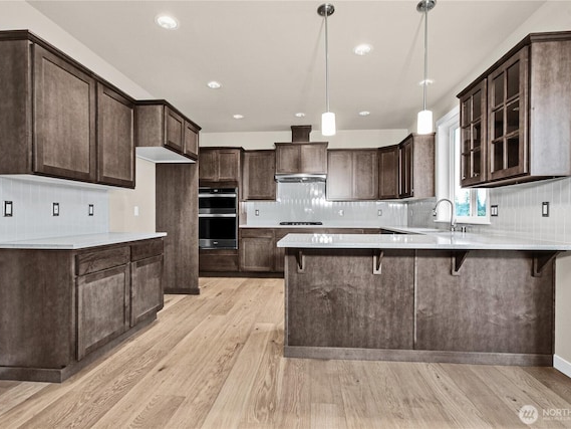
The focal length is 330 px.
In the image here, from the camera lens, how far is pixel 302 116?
5.17m

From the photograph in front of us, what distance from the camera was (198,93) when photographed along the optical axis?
4.27m

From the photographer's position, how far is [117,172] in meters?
3.06

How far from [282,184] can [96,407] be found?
15.6 ft

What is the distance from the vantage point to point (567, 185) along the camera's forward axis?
2167 millimetres

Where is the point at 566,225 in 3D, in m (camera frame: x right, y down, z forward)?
(1.86, 0.07, 2.17)

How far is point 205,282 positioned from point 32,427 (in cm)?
357

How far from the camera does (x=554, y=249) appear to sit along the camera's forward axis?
2.04 m

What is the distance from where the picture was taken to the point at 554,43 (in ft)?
6.77

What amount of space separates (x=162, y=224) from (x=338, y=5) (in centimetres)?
337

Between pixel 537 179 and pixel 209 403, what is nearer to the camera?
pixel 209 403

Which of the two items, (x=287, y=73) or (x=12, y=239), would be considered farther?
(x=287, y=73)

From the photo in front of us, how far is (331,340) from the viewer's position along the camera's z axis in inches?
99.0

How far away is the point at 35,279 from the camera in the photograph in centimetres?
219

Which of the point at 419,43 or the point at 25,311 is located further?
the point at 419,43

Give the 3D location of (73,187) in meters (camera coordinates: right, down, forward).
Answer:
(-1.86, -0.24, 2.95)

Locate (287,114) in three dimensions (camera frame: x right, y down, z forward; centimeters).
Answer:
(3, -153, 508)

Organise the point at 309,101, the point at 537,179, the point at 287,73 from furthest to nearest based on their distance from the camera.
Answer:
the point at 309,101 > the point at 287,73 > the point at 537,179

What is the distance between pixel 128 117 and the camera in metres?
3.26

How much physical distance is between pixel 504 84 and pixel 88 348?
3463 mm

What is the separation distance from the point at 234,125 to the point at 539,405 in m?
5.22

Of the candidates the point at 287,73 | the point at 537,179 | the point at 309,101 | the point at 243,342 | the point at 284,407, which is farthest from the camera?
the point at 309,101

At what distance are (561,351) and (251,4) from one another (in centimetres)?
331
